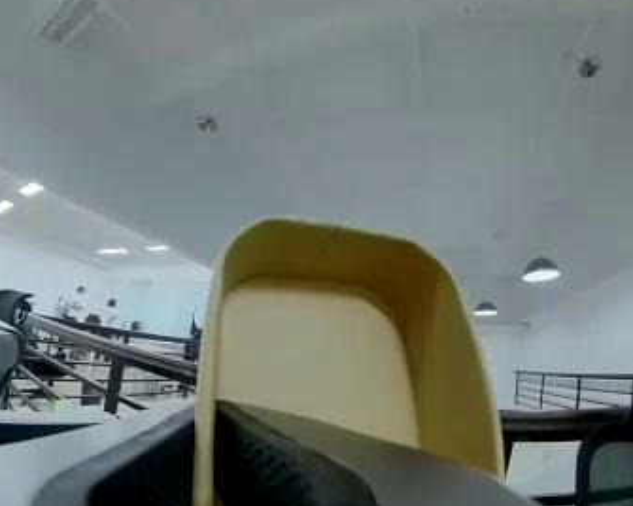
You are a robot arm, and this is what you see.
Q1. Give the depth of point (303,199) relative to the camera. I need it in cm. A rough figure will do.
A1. 440 cm.

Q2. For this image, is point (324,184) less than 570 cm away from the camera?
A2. yep

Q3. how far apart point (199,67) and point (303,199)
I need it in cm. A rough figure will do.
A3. 247 cm

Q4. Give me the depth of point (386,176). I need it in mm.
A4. 3925 mm.

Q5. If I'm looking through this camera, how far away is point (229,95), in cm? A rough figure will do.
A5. It's about 266 cm away.

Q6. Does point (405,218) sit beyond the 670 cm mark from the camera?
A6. nope

